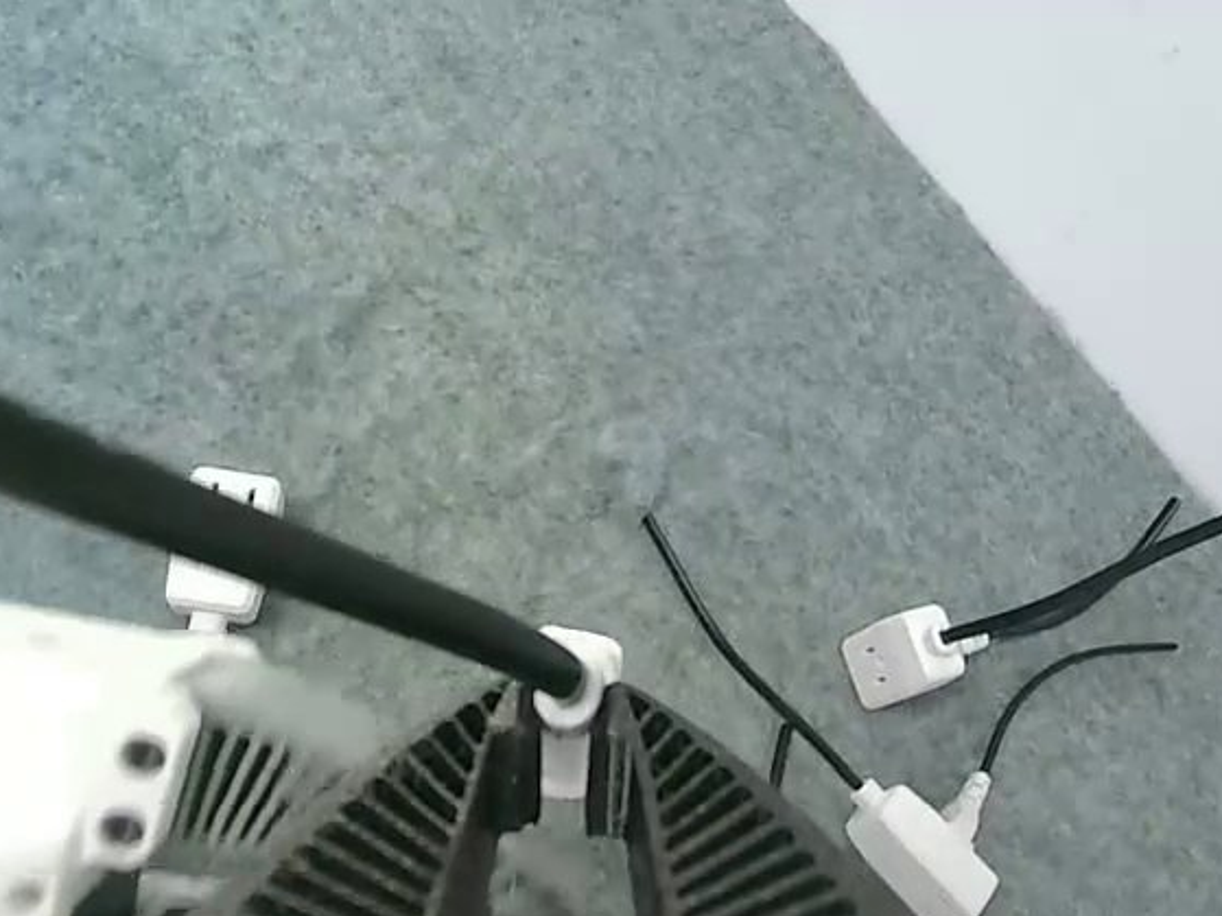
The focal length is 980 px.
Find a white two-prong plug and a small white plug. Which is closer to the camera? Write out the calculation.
White two-prong plug: pixel (215, 600), depth ≈ 32.3 cm
Small white plug: pixel (899, 656), depth ≈ 36.7 cm
Depths: 32.3 < 36.7
Closer to the camera: white two-prong plug
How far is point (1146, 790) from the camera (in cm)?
41.9
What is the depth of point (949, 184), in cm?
51.3
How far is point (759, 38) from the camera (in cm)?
51.7
